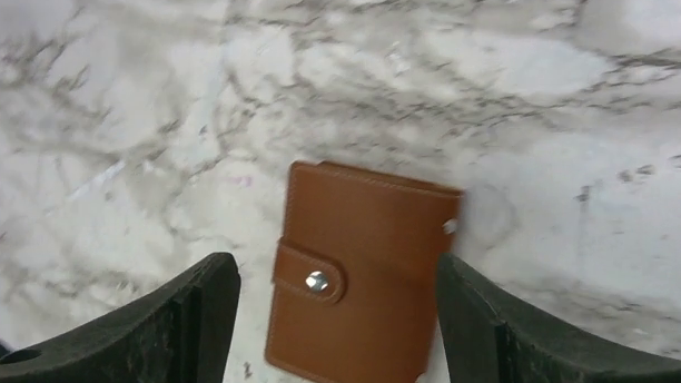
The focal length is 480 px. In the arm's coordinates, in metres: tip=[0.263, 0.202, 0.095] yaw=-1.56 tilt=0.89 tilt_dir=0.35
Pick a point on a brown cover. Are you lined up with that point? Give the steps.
Brown cover: at (369, 224)
Going straight down, the gripper lands at: (397, 238)
Error right in the picture: about -0.012 m
Error up in the picture: about 0.006 m
Picture right, in the arm's axes = (cos(yaw), sin(yaw)) = (cos(-1.56), sin(-1.56)) = (0.011, -1.000)
Picture up, in the arm's axes = (-sin(yaw), cos(yaw)) = (1.000, 0.011)
Move = error right * picture right + error up * picture up = -0.012 * (0.011, -1.000) + 0.006 * (1.000, 0.011) = (0.006, 0.012) m
Goal = tip + move = (0.263, 0.202) + (0.006, 0.012) = (0.269, 0.214) m
Length of the move = sqrt(0.006^2 + 0.012^2) = 0.013 m
Lined up (within 0.02 m)? 0.013 < 0.02, so yes
